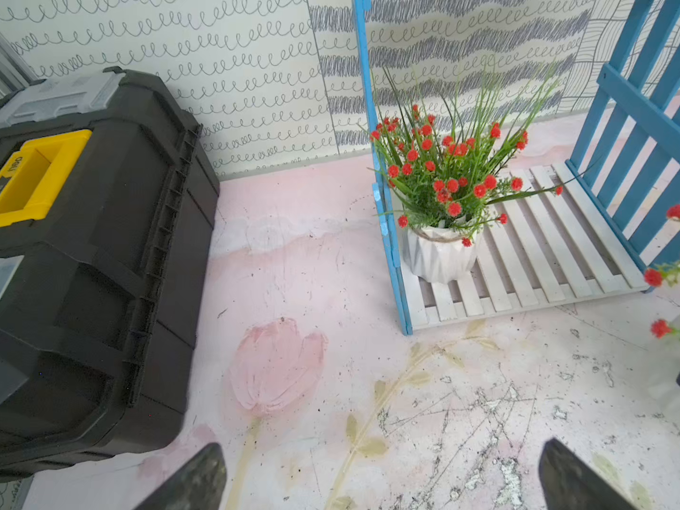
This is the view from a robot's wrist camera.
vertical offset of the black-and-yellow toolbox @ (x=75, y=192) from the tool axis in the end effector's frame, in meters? up by 0.026
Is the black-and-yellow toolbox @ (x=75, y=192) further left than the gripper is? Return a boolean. True
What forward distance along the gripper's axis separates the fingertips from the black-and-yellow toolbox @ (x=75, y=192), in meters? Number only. 0.215
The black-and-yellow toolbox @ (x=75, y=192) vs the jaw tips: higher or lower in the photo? Higher
